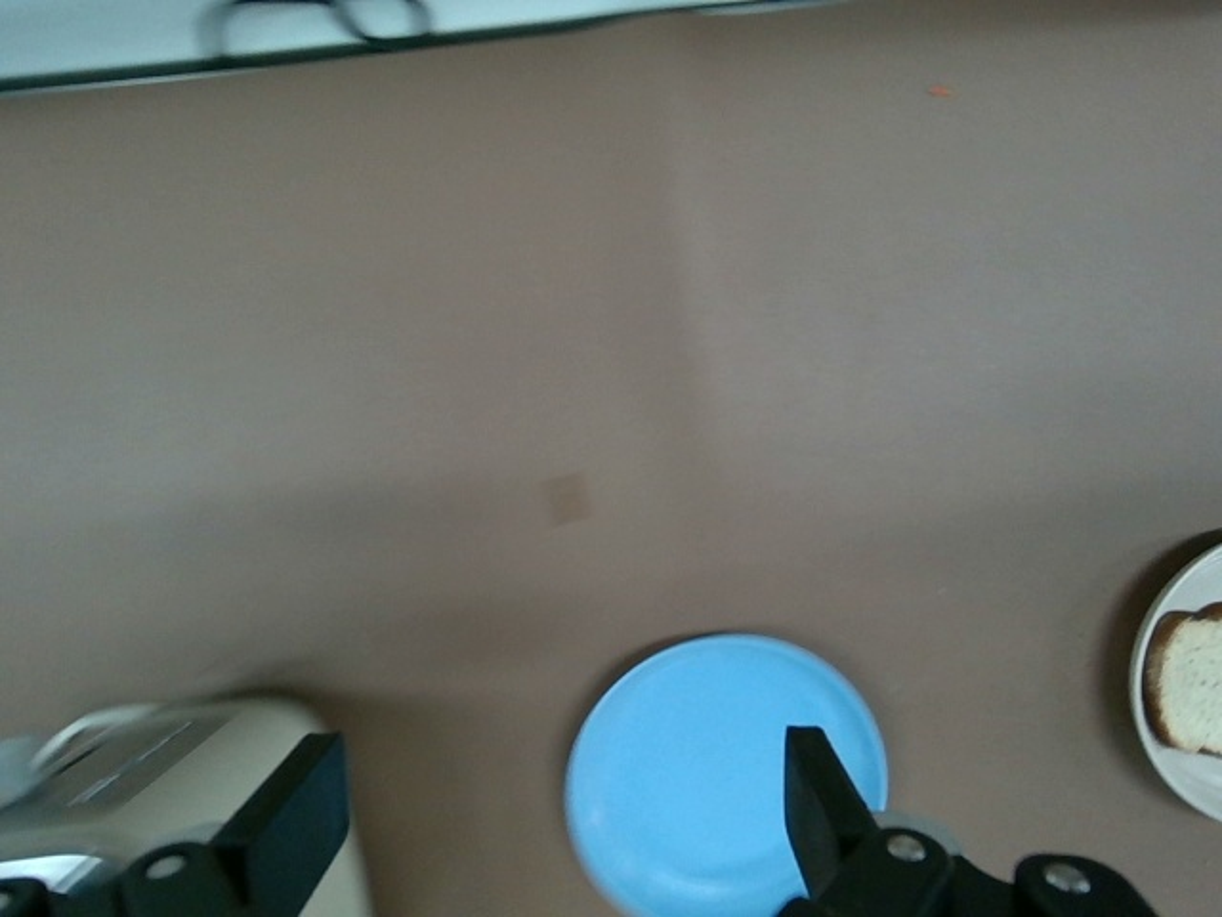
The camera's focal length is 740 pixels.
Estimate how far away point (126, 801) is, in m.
0.333
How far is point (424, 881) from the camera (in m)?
0.485
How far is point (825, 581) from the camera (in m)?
0.476
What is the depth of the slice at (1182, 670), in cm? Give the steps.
Actual size ≈ 8.8 cm
Opposite edges: (1182, 614), (1182, 749)
Size in the image = 749 − 614 = 135 px
Depth = focal length × actual size ÷ size in the image = 740 × 8.8 ÷ 135 = 48.2 cm
